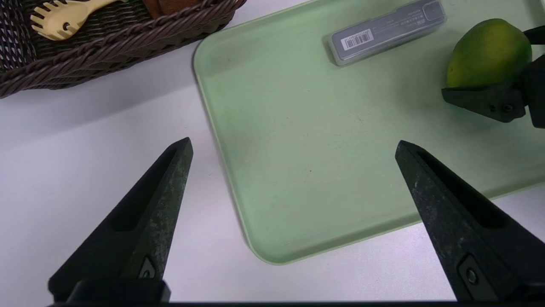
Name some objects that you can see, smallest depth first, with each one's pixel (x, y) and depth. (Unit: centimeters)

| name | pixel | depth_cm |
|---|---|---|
| brown wicker basket | [119, 36] | 22.6 |
| gray plastic case | [419, 18] | 29.5 |
| green tray | [308, 143] | 31.1 |

